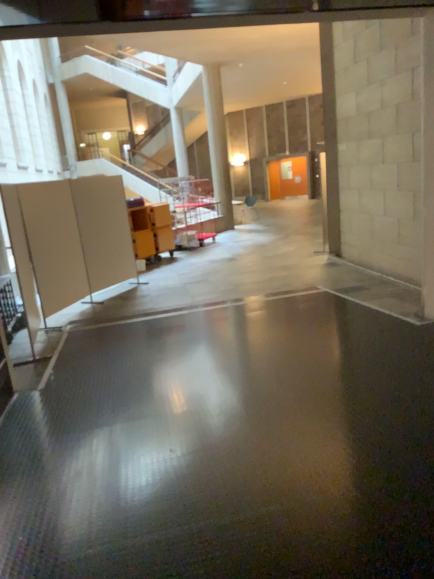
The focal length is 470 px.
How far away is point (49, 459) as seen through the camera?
2.85 meters

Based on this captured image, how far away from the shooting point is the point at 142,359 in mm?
4469

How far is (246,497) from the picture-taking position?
2.25 metres

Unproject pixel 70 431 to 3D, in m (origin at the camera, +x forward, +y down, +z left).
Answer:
(3.17, 0.96, 0.99)

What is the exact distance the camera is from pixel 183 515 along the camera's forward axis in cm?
218

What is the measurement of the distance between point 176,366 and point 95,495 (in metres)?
1.81

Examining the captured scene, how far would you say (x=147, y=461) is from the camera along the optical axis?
2.70 m

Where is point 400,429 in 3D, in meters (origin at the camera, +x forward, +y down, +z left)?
(2.69, 0.80, -1.03)

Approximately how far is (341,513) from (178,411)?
4.83 ft

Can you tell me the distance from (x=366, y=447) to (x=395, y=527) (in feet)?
2.04

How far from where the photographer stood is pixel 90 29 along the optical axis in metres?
3.66

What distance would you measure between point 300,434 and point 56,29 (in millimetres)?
3438

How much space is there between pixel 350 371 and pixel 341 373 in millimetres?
70

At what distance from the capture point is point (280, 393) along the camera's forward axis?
338cm

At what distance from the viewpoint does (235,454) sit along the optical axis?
265 cm

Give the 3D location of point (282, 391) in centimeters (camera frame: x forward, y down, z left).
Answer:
(341, 74, -47)

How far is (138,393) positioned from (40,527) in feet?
4.97

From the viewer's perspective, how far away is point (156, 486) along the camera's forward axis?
8.02 ft
